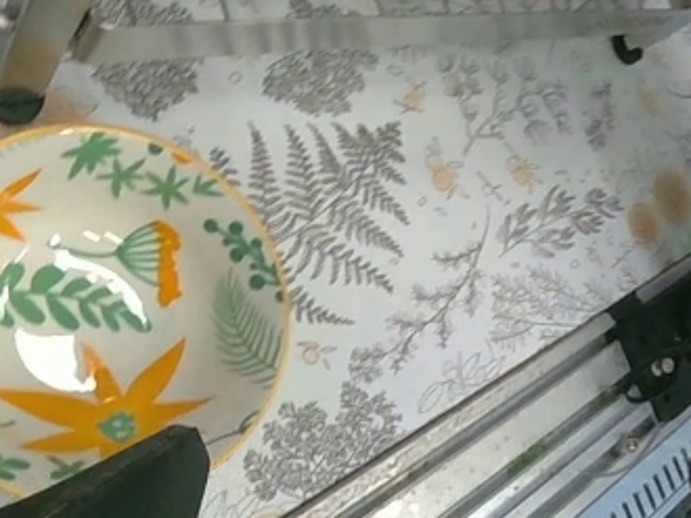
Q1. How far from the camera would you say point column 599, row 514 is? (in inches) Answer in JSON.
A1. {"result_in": 17.2}

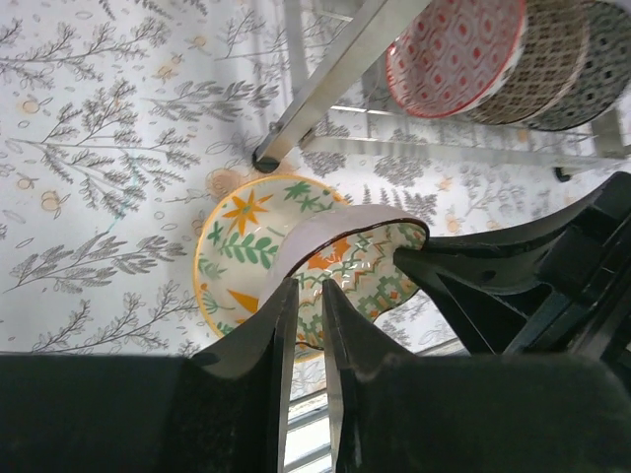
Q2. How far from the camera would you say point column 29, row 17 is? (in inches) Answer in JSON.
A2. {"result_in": 10.6}

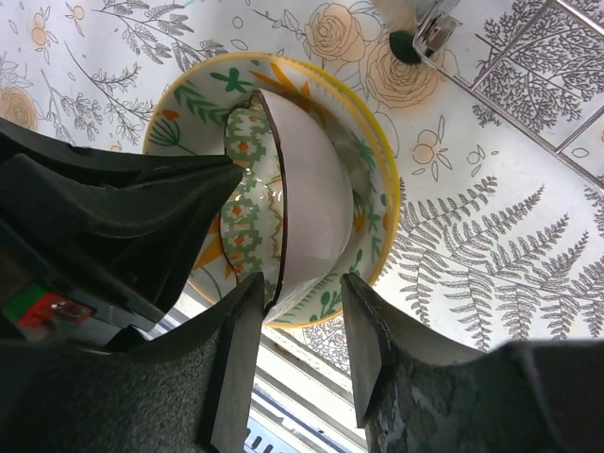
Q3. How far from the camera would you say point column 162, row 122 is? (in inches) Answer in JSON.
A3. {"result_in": 6.6}

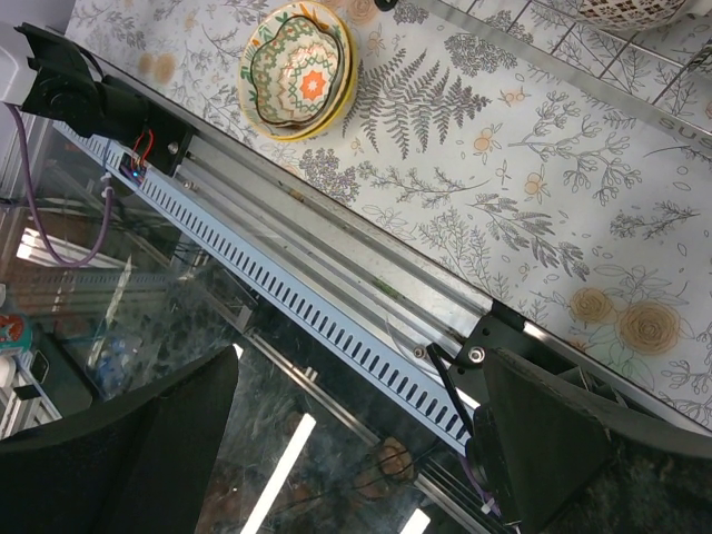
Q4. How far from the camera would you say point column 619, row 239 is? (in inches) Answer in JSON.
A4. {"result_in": 13.0}

